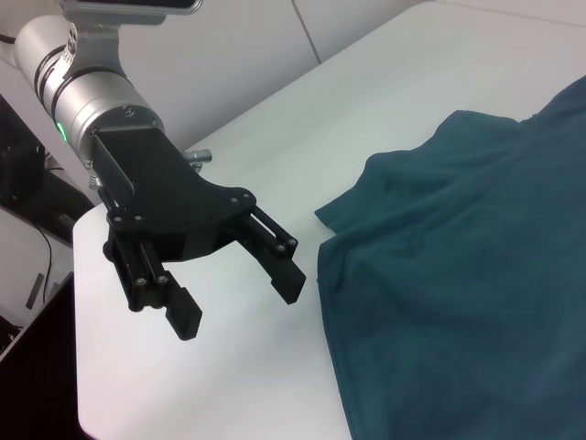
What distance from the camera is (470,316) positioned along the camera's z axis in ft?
1.129

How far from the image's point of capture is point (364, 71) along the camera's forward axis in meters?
0.706

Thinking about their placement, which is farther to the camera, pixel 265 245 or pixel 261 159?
pixel 261 159

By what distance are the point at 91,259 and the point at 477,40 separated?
1.680ft

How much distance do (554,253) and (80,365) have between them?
1.341ft

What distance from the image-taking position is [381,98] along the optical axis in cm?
63.3

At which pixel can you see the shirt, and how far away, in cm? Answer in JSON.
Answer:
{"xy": [458, 274], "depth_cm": 37.1}

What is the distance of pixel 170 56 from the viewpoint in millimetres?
742

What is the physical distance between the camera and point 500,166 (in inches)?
17.05

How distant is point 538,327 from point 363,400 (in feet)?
0.366

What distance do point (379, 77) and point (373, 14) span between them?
0.687 feet

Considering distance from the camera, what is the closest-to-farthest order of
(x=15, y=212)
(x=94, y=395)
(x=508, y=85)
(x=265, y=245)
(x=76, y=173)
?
(x=265, y=245) < (x=94, y=395) < (x=508, y=85) < (x=76, y=173) < (x=15, y=212)

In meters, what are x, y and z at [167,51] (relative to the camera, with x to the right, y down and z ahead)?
(-0.174, -0.225, 0.739)

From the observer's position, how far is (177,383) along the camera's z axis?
43.3cm

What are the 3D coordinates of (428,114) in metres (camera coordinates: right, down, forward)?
(0.131, -0.109, 0.562)

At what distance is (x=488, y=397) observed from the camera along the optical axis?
0.995 ft

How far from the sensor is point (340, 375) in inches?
14.20

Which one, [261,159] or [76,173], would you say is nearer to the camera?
[261,159]
